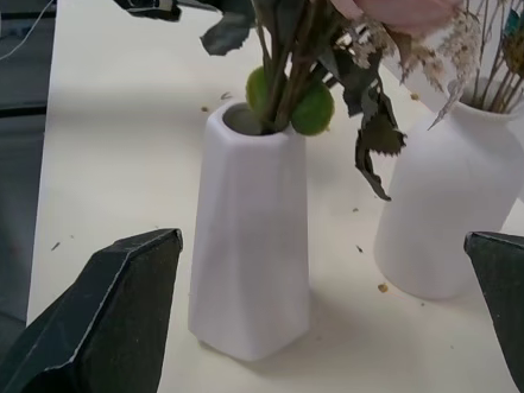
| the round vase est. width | 7.6 centimetres |
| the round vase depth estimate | 28.2 centimetres |
